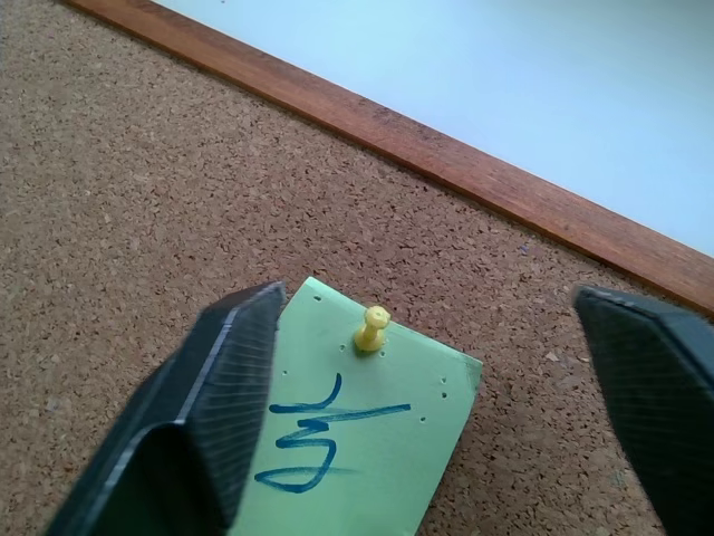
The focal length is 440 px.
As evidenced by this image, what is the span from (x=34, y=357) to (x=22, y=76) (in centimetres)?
10.8

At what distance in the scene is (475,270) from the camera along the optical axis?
0.425 feet

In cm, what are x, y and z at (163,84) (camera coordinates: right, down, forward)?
(-6.8, -6.6, 15.8)

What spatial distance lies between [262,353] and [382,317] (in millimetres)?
35

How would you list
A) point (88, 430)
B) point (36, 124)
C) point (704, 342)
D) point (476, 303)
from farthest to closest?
point (36, 124) → point (476, 303) → point (88, 430) → point (704, 342)

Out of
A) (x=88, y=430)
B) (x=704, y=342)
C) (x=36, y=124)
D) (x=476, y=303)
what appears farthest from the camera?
(x=36, y=124)

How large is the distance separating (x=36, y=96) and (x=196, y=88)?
0.180 ft

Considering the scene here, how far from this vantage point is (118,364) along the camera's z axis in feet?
0.37

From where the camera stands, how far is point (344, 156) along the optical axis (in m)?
0.15

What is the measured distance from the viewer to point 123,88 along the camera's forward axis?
0.16 meters

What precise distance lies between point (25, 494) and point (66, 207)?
3.10 inches

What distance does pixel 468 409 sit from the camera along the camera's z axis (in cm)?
10.9

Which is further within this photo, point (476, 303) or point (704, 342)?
point (476, 303)

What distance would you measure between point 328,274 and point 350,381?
1.24 inches

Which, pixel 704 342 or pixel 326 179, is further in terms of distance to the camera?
pixel 326 179

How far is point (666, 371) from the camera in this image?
0.07 m

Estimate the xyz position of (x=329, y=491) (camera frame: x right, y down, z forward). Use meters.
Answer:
(-0.005, 0.051, 0.100)

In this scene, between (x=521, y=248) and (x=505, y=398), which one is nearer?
(x=505, y=398)

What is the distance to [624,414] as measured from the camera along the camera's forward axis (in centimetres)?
7.7

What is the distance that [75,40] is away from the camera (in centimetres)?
16.6

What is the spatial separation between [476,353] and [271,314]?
6.0cm

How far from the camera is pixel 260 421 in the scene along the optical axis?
0.08 m

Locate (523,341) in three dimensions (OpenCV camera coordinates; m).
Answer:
(0.048, 0.020, 0.120)
